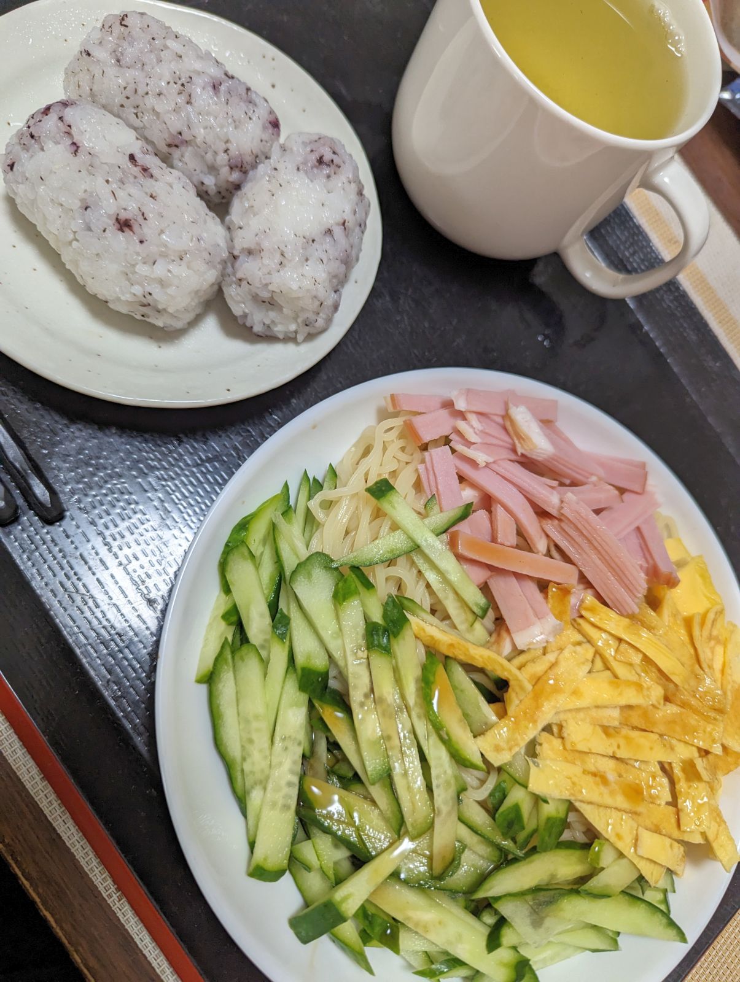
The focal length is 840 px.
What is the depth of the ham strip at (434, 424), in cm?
30.8
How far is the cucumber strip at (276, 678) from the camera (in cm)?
27.6
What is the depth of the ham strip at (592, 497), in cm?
31.7
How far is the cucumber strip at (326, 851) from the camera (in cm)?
27.3
